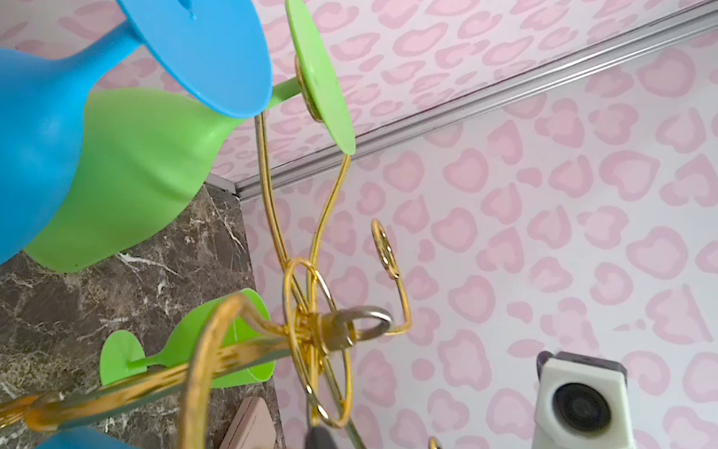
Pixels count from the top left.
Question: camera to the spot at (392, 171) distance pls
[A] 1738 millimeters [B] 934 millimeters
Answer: [B]

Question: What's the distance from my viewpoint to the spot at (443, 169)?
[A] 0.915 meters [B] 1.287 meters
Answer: [A]

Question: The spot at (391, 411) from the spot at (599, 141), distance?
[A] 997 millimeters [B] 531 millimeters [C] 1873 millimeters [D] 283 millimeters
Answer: [B]

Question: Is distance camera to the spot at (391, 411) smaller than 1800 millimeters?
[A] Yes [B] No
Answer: [A]

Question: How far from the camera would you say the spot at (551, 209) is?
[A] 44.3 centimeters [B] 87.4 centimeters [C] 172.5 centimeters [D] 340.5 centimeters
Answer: [B]

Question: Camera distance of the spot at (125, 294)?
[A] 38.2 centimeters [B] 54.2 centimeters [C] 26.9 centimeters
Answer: [B]

